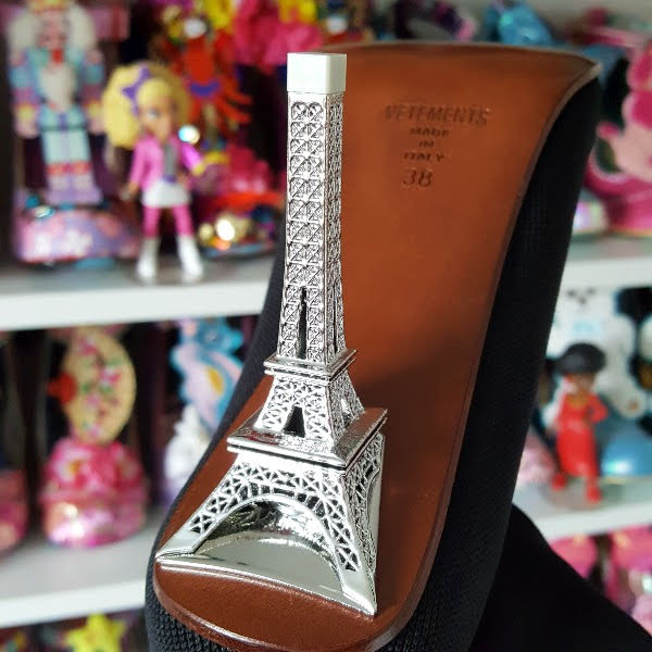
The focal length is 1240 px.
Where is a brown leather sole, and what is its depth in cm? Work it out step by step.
Position in the image: (401, 313)
Edge pixels: (292, 648), (488, 48)
Span in the image = sqrt((488 - 292)^2 + (648 - 48)^2) = 631 px
True span ≈ 14.3 cm
Distance from the camera = focal length * true span / span in the image = 1240 * 14.3 / 631 = 28.1 cm
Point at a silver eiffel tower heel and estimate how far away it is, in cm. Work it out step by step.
Position in the image: (309, 398)
Edge pixels: (291, 585), (326, 54)
Span in the image = sqrt((326 - 291)^2 + (585 - 54)^2) = 532 px
True span ≈ 10.6 cm
Distance from the camera = focal length * true span / span in the image = 1240 * 10.6 / 532 = 24.7 cm
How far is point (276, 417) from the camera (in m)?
0.26
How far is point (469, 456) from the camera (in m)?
0.26
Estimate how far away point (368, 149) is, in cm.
29.9
